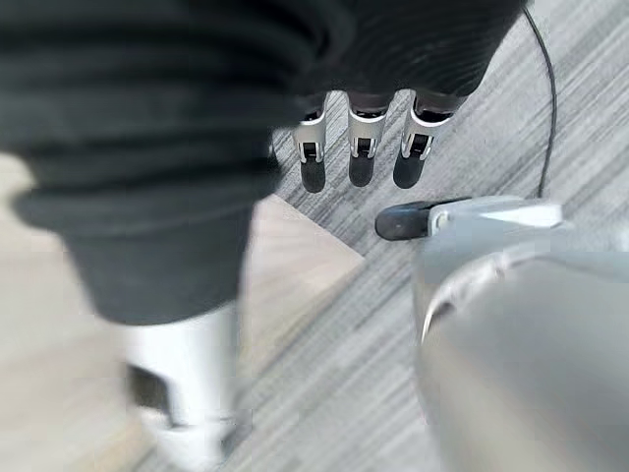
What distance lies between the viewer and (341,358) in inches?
25.80

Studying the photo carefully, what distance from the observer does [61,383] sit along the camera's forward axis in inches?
3.47

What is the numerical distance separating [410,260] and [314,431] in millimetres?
426

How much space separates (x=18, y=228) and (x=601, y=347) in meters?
0.196

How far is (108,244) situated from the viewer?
0.062 meters

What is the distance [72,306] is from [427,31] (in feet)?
0.419

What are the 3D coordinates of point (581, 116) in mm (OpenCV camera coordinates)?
(482, -230, 524)

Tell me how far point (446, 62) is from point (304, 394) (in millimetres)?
705

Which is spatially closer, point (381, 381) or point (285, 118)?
point (285, 118)

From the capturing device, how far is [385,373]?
637 mm

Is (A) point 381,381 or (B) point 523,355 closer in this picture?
(B) point 523,355

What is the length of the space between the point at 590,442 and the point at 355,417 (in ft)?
2.124

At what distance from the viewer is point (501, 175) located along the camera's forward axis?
21.93 inches

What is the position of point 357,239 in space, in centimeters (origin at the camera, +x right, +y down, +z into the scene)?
(11.8, -2.4, 62.6)

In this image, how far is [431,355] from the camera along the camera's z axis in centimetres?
16.3

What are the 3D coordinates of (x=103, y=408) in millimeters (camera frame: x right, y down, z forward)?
(-57, 46, 92)

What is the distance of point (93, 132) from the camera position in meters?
0.055

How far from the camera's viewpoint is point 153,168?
0.061 m

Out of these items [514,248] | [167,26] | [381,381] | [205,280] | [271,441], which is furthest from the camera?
[271,441]

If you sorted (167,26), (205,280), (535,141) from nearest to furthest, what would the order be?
(167,26) → (205,280) → (535,141)

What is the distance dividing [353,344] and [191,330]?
24.10 inches

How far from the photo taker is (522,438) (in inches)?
4.07

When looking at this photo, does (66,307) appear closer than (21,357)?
No
